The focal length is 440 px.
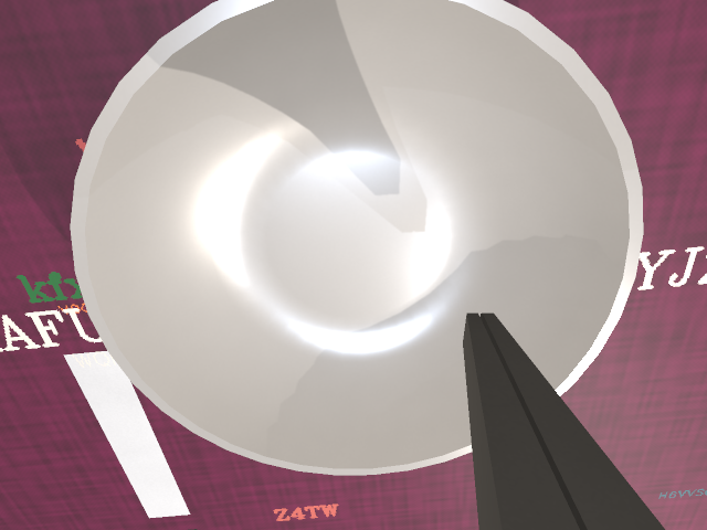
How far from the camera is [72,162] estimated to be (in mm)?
121

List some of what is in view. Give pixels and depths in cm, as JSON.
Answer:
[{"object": "bowl", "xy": [351, 222], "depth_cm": 12.7}]

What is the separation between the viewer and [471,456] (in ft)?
0.598

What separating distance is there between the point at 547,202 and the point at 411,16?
5.8 cm

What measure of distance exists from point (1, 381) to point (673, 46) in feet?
0.765

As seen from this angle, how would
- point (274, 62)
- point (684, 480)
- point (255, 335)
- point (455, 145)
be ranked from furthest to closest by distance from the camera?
point (684, 480)
point (255, 335)
point (455, 145)
point (274, 62)

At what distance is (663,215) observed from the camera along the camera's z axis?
0.436 feet

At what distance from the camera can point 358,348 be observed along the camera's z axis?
146mm

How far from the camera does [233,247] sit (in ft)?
0.422

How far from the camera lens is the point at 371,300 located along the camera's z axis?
0.459 feet

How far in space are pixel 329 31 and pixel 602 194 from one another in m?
0.070

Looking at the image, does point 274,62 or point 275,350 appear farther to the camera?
point 275,350

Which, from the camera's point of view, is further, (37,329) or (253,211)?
(37,329)

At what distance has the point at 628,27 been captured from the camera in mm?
109

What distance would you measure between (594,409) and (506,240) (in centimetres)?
9.3

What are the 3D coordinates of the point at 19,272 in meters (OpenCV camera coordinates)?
(-0.104, 0.002, 0.136)

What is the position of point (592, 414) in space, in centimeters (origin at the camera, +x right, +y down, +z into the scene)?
(9.4, 5.9, 17.2)

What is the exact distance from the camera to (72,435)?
170 millimetres
